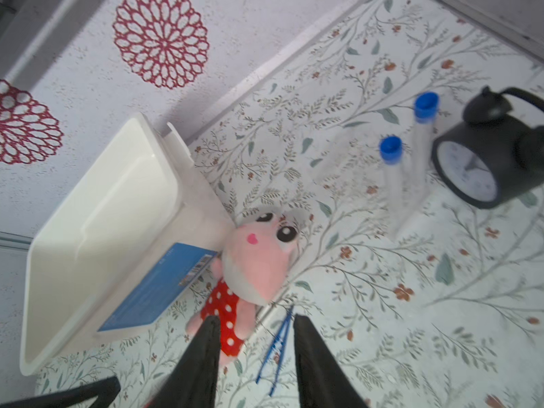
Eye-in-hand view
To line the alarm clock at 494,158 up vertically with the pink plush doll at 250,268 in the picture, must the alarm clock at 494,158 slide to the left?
yes

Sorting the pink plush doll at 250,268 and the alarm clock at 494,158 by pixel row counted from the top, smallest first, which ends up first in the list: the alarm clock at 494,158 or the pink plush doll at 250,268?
the alarm clock

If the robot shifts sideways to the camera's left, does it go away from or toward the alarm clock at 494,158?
away from

